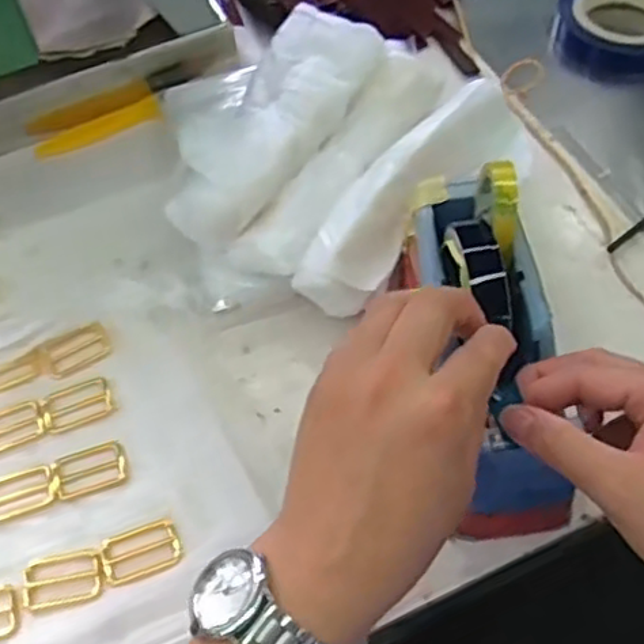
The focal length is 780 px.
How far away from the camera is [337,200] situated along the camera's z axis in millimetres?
531

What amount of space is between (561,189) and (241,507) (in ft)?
1.093

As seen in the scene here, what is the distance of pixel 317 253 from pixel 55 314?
19.7 centimetres

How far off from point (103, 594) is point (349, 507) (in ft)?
0.642

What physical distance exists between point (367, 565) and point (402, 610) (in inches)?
5.02

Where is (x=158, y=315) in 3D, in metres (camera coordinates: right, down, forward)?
(-0.108, -0.004, 0.520)

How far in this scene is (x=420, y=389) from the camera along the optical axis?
0.324 m

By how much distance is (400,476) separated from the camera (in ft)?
1.035

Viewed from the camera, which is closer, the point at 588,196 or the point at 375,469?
the point at 375,469

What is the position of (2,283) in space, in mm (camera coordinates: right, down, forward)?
(-237, -29, 586)

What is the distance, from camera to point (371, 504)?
31.6cm

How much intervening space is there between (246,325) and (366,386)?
213 mm

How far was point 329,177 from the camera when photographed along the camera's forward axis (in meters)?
0.547

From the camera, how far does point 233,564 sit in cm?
34.0

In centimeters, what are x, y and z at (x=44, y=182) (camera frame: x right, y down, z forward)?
(-22.8, -11.4, 65.2)

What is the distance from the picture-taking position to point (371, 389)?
0.335 m

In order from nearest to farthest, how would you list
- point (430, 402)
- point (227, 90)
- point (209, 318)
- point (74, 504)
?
point (430, 402) → point (74, 504) → point (209, 318) → point (227, 90)

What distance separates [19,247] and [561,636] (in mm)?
487

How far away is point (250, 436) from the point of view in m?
0.481

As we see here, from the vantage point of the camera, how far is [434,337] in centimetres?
35.1

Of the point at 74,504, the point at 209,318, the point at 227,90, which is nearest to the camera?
the point at 74,504

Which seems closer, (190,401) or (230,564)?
(230,564)
